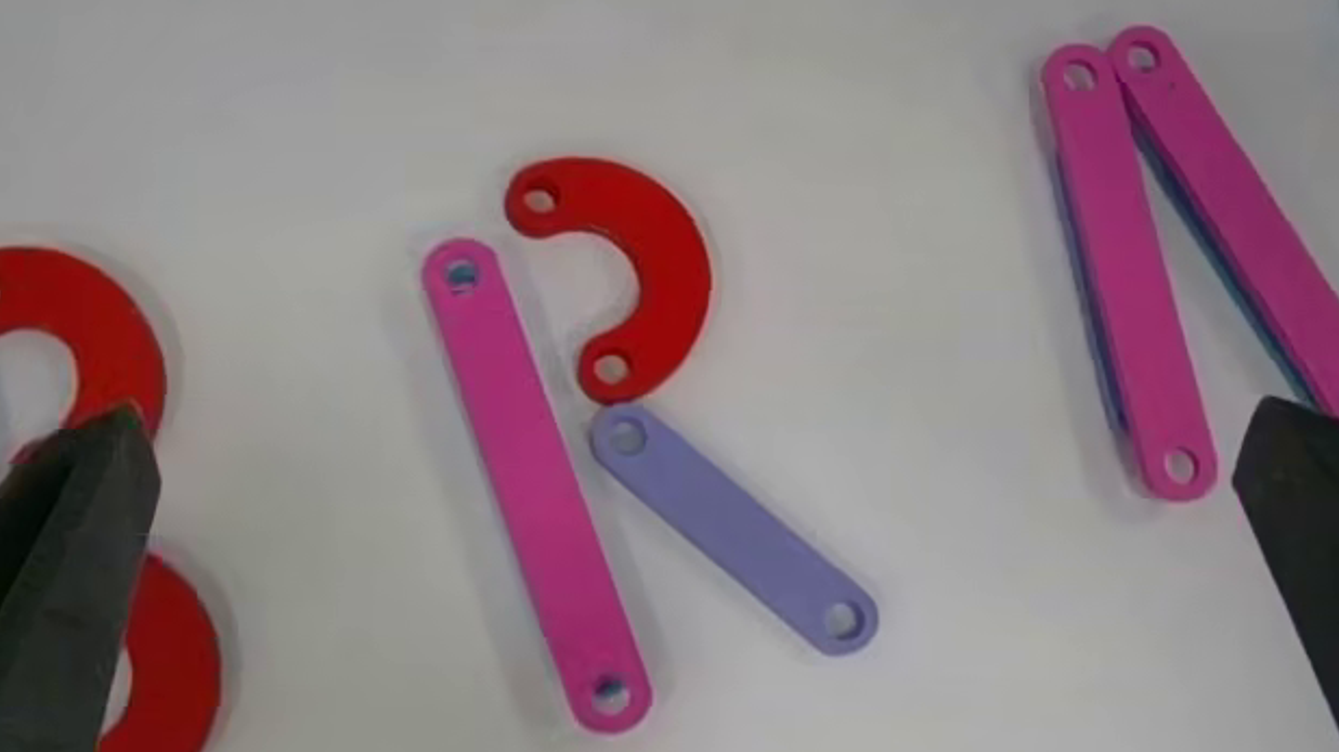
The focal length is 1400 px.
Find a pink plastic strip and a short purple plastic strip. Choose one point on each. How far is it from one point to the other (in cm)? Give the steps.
Pink plastic strip: pixel (484, 339), depth ≈ 35.4 cm
Short purple plastic strip: pixel (657, 464), depth ≈ 35.4 cm
Difference in the image plane ≈ 5.4 cm
Depth difference = 35.4 - 35.4 = 0.0 cm
Distance = √(difference in the image plane² + depth difference²) = √(5.4² + 0.0²) = 5.4 cm
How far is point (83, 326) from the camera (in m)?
0.350
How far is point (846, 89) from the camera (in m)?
0.390
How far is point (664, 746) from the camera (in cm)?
34.2
